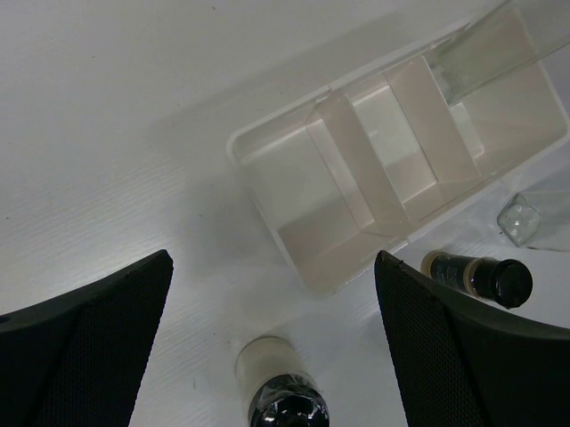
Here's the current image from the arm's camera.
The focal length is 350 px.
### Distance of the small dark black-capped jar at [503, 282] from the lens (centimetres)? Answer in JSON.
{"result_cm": 29}

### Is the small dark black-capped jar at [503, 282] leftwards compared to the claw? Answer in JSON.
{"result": false}

